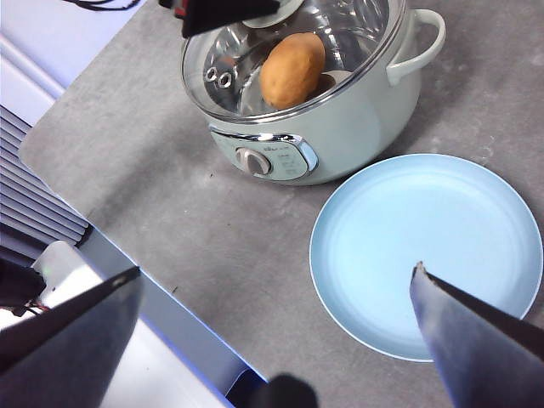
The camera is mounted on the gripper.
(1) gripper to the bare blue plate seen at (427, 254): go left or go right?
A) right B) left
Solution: A
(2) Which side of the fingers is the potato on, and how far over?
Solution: 16mm right
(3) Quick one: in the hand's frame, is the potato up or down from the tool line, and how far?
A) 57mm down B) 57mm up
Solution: B
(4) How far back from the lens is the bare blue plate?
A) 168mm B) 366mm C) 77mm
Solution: B
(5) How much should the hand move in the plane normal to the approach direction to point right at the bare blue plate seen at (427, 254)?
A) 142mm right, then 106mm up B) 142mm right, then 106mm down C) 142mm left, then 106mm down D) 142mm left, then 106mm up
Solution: B
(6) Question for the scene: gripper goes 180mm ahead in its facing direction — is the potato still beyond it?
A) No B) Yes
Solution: B
